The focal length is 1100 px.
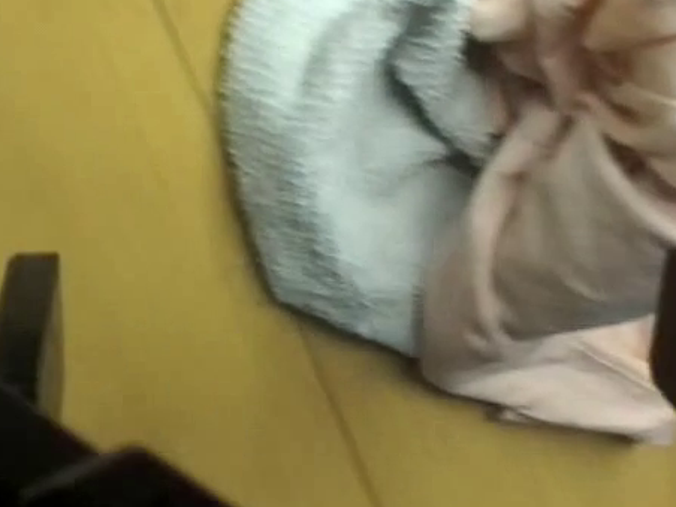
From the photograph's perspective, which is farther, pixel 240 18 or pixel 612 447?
pixel 612 447

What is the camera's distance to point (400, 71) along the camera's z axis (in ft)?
1.22

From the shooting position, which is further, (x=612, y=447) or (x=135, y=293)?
(x=612, y=447)

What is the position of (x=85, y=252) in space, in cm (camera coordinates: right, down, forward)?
(-8.6, 0.0, 36.6)

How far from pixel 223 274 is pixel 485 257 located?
0.296 ft

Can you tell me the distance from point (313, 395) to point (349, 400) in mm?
15

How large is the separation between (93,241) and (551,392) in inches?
7.52

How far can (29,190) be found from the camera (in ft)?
1.16

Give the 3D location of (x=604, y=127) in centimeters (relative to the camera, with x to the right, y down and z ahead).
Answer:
(8.1, -4.0, 35.5)

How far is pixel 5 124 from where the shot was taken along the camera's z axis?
344mm

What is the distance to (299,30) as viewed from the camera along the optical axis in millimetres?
365

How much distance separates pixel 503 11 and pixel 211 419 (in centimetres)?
17.6

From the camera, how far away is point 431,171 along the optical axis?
0.40m

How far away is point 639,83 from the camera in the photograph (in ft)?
1.14

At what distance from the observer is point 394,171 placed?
386mm

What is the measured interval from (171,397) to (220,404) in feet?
0.07

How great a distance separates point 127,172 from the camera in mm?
366

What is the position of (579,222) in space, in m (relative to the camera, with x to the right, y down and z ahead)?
(0.075, -0.011, 0.362)

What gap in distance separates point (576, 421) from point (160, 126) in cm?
20.6

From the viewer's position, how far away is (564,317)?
0.39 metres
